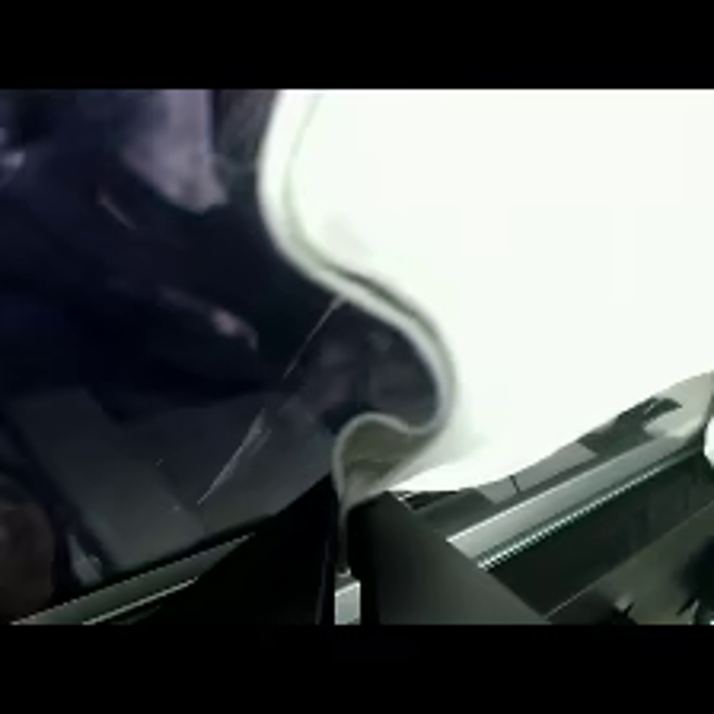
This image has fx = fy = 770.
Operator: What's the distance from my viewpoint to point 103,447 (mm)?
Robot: 201 mm from the camera.
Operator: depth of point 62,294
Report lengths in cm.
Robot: Looks like 16.8 cm.
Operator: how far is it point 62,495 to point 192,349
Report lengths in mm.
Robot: Somewhere around 51 mm.
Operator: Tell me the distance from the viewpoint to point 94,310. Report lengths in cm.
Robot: It's about 17.6 cm away.
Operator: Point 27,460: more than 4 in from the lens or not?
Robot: yes
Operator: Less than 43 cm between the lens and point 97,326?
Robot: yes
